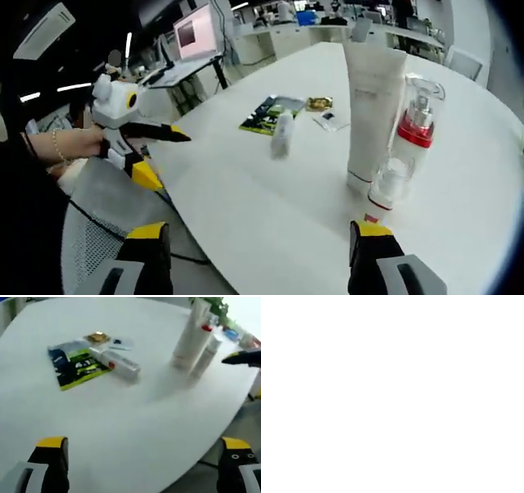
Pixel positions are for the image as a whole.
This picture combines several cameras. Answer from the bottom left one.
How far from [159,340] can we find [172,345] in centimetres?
4.6

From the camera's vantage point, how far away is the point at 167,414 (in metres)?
0.227

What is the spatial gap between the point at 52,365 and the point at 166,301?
3281mm

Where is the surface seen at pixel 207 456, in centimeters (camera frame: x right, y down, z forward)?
(13.9, 11.9, 18.9)

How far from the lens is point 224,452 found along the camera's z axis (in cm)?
7.5

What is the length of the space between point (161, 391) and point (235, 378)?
1.172 feet

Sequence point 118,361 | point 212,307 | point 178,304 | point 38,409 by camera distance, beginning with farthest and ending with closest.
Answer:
1. point 178,304
2. point 212,307
3. point 118,361
4. point 38,409

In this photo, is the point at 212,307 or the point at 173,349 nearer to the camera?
the point at 173,349

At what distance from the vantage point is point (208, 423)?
22.6 cm

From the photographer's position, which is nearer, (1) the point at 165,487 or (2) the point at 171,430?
(1) the point at 165,487

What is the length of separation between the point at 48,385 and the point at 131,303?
81.2 centimetres

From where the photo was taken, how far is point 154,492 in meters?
0.140

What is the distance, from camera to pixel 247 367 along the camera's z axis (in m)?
0.497

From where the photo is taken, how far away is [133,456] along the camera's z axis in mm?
171

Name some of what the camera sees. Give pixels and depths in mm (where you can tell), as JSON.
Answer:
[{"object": "tall white tube", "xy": [187, 339], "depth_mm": 258}, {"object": "red band", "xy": [111, 365]}, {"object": "potted green plant", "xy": [212, 299], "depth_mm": 631}, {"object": "round white table", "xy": [129, 438], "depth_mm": 188}, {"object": "pale flat sachet", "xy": [121, 346], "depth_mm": 336}, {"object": "small gold sachet", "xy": [97, 337], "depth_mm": 343}]

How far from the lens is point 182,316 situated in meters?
0.807

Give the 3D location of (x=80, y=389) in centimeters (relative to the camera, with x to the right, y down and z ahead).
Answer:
(-9.3, -1.0, 22.7)

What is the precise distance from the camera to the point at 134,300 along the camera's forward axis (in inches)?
32.59
